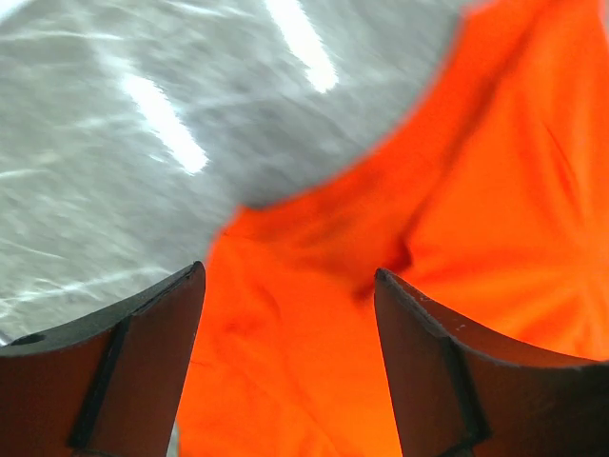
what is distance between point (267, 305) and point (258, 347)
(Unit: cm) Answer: about 4 cm
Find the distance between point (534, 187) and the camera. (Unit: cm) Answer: about 24 cm
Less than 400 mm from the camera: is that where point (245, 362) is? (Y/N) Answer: Y
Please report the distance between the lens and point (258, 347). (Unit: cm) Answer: about 27 cm
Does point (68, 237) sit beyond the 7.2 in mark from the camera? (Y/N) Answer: Y
